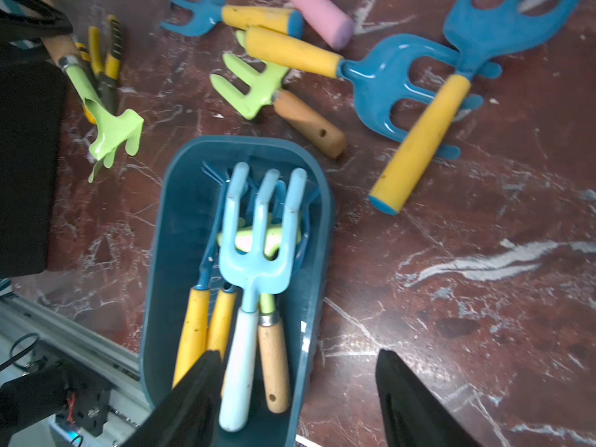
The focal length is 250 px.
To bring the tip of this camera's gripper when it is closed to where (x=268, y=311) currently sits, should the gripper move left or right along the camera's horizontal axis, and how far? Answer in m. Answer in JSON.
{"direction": "left", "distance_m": 0.026}

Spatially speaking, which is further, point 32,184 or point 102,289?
point 32,184

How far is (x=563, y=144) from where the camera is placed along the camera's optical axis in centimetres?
17.5

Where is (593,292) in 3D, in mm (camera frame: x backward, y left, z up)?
(-168, -196, -43)

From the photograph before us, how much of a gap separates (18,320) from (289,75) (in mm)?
642

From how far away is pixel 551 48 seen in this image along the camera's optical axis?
0.179 meters

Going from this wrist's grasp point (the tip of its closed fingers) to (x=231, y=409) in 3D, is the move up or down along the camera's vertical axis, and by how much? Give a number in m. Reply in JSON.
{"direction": "down", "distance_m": 0.102}

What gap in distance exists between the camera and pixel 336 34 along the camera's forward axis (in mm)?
219

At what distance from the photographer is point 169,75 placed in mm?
330

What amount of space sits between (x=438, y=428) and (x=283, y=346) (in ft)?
0.606

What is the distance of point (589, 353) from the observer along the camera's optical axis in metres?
0.169

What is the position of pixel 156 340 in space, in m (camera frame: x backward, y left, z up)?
(-0.247, 0.139, -0.106)

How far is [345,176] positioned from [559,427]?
0.225 metres

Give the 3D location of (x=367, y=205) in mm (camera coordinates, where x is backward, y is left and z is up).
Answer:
(-227, -63, 15)

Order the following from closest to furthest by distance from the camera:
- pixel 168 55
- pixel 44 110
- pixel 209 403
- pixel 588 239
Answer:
pixel 209 403 < pixel 588 239 < pixel 168 55 < pixel 44 110

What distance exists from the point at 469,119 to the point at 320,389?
254 mm

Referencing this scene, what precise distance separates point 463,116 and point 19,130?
58.7cm

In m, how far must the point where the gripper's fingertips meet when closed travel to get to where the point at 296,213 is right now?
0.118

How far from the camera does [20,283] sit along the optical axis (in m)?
0.472

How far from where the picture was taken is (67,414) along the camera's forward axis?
0.379 meters

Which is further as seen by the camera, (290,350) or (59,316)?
(59,316)

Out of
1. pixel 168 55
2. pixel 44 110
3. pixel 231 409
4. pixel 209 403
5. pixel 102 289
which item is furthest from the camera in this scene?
pixel 44 110

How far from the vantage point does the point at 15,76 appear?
0.365 metres

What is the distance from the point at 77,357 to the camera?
391mm

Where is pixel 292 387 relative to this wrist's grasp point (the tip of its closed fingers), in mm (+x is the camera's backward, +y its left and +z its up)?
(-149, 5, -98)

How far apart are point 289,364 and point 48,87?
0.542m
